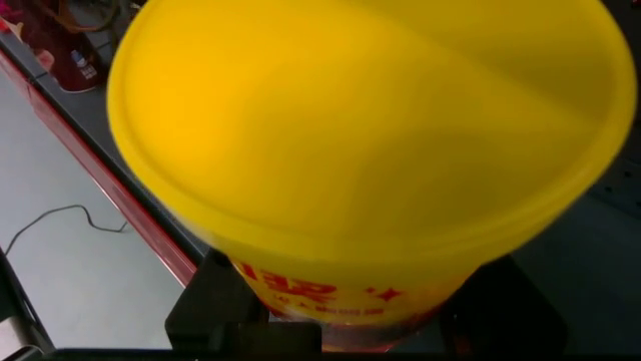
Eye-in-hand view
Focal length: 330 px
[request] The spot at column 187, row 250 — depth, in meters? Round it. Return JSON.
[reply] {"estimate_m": 0.29}
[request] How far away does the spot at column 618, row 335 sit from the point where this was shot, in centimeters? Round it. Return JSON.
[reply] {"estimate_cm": 22}
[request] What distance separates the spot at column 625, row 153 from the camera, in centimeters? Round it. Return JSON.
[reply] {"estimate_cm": 26}
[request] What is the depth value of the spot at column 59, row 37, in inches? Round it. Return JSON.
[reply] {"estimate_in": 15}
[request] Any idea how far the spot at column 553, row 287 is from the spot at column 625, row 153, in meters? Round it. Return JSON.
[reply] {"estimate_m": 0.12}
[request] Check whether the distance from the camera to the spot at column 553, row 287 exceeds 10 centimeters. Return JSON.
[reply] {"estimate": true}
